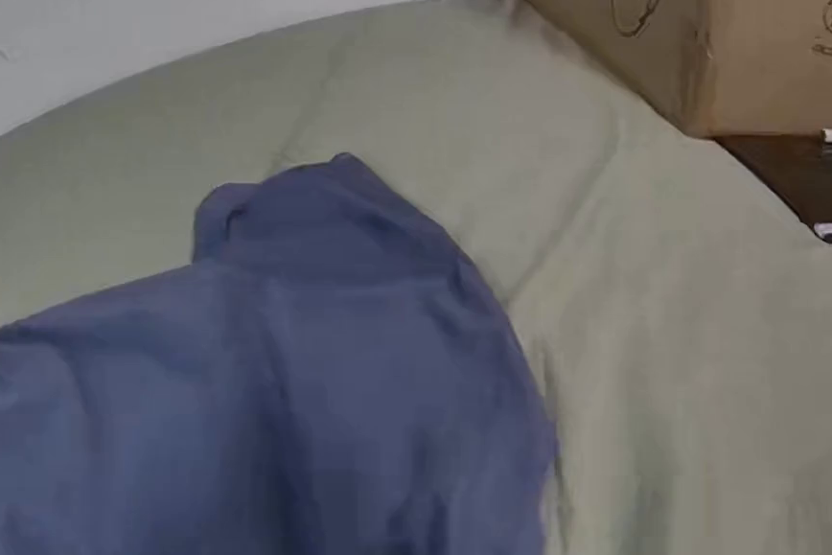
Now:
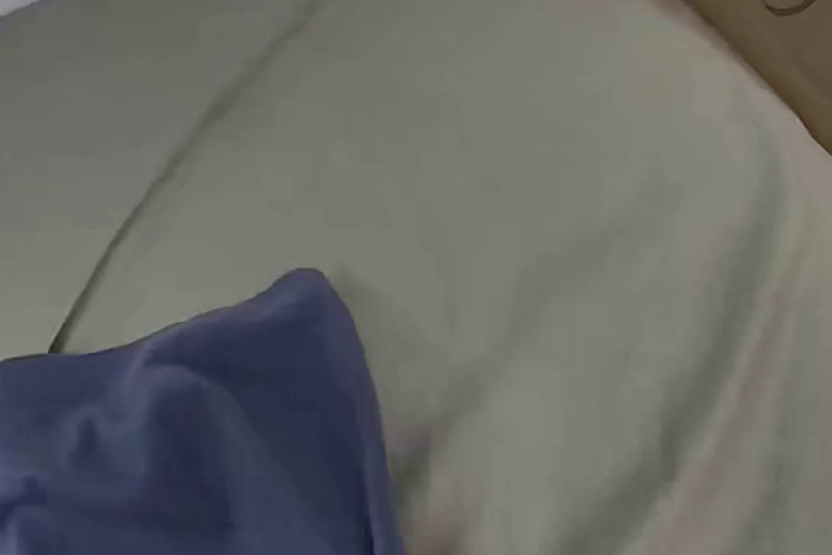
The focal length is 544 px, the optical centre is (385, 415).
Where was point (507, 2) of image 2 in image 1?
[443, 65]
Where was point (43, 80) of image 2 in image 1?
[128, 148]
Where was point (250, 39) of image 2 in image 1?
[279, 112]
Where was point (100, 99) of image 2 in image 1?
[185, 156]
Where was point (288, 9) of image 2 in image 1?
[299, 88]
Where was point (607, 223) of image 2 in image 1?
[502, 181]
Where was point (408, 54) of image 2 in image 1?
[384, 110]
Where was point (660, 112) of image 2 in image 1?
[540, 119]
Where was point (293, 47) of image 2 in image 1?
[310, 114]
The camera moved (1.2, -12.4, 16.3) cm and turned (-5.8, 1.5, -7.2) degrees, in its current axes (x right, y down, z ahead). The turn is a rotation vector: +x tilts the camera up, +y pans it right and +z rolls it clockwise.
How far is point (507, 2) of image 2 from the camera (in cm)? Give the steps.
Match in image 1: (443, 65)
Lens distortion: too large to triangulate
Depth ≈ 32.6 cm
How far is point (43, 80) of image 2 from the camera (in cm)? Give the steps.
Match in image 1: (128, 148)
Lens distortion: too large to triangulate
Depth ≈ 33.3 cm
